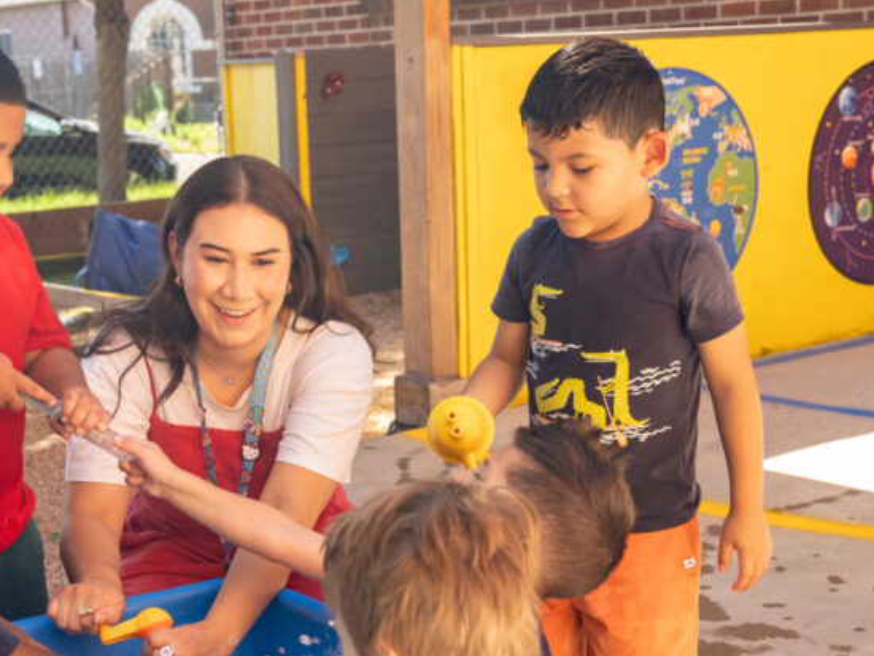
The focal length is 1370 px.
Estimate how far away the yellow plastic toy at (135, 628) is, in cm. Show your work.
Endpoints: (99, 639), (169, 614)
True size ≈ 11.3 cm
Apparent size = sqrt((169 - 99)^2 + (639 - 614)^2) = 74 px
Distance = focal length * true size / apparent size = 1370 * 11.3 / 74 = 209.2 cm
